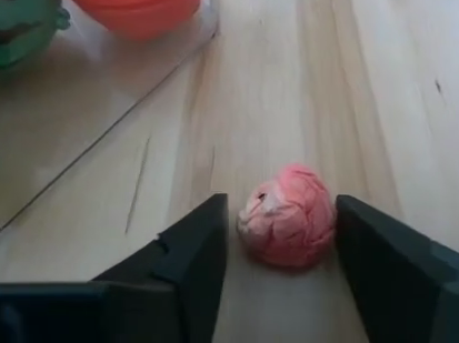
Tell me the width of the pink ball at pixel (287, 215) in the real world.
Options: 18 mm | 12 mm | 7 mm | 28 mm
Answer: 28 mm
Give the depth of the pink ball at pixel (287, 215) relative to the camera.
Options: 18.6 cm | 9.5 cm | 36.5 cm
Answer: 9.5 cm
